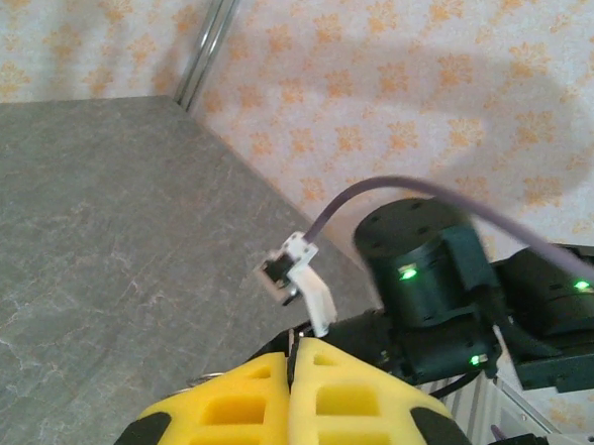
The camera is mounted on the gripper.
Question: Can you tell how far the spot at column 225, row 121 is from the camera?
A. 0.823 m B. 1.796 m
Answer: A

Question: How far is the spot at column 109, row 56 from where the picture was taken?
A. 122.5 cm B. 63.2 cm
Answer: B

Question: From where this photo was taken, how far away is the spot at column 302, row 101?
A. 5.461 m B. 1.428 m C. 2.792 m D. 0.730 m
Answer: D

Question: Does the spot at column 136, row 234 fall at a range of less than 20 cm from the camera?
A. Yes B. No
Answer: B

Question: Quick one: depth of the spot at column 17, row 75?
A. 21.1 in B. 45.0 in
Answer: A

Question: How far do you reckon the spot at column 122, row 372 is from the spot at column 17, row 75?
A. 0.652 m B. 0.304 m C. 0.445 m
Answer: C

